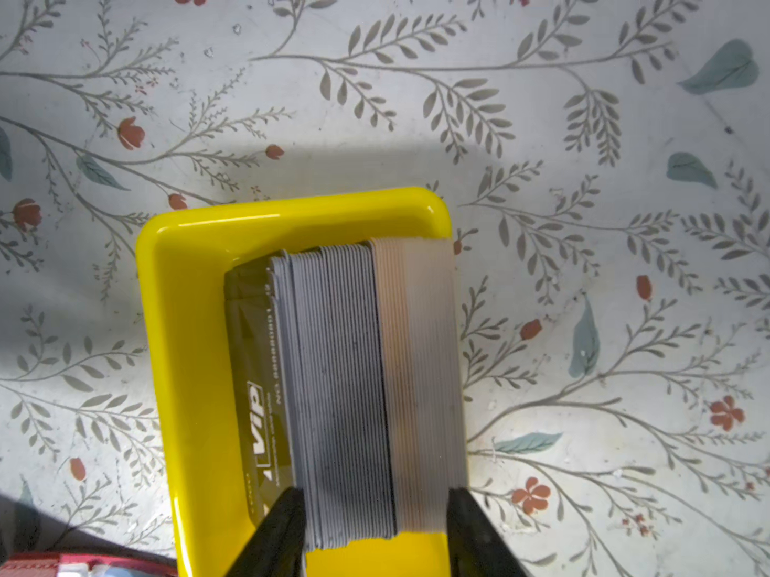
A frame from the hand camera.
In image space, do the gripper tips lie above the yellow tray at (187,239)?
No.
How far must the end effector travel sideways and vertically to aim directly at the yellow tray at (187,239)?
Move the gripper 5.8 centimetres left and 5.8 centimetres up.
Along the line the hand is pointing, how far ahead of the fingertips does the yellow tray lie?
4.0 centimetres in the pointing direction.
